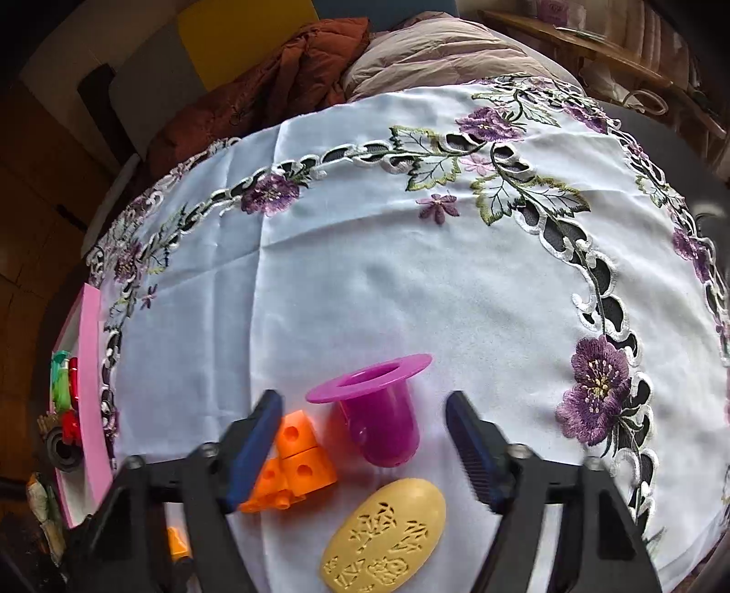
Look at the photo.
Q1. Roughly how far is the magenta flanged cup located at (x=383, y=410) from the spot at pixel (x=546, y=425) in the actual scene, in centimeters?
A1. 8.6

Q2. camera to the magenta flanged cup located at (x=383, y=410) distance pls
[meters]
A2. 0.107

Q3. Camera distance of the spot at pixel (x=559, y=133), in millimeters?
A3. 174

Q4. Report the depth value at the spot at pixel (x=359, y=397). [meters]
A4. 0.109

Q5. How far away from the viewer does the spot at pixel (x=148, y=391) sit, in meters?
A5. 0.177

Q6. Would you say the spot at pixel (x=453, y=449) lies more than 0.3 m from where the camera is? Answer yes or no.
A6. no

